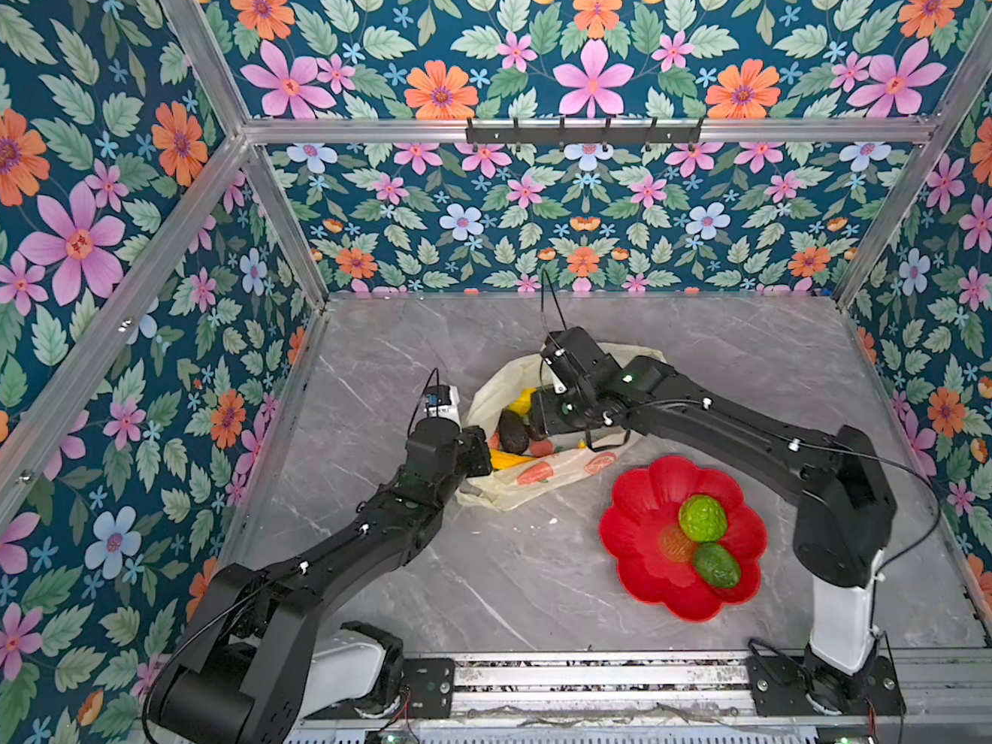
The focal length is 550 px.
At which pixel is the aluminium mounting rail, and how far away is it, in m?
(494, 713), 0.738 m
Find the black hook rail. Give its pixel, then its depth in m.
(563, 134), 0.939 m
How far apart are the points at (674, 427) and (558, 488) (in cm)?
38.2
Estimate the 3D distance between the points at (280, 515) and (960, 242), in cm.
123.1
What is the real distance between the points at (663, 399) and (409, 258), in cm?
77.4
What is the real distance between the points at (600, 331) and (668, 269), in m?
0.215
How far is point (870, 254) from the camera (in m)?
1.159
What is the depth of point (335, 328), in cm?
118.1
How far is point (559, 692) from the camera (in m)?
0.762
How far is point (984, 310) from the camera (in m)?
0.877
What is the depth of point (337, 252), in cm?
118.0
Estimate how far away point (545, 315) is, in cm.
120.5
